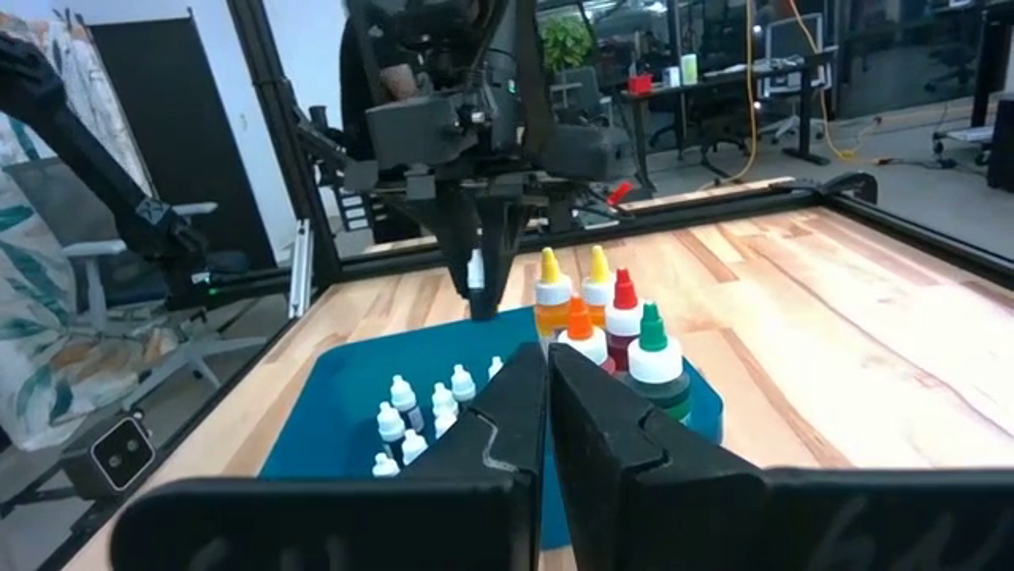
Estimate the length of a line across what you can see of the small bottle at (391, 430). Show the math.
Actual size ≈ 3.6 cm
Opposite edges: (391, 405), (391, 456)
Apparent size = 456 - 405 = 51 px
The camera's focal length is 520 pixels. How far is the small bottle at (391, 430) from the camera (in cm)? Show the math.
Distance = focal length · actual size / apparent size = 520 · 3.6 / 51 = 36.7 cm
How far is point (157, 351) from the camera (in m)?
2.247
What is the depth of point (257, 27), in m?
0.647
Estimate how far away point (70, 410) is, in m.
2.034
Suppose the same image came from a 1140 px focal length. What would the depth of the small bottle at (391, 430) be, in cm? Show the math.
Distance = focal length · actual size / apparent size = 1140 · 3.6 / 51 = 80.5 cm
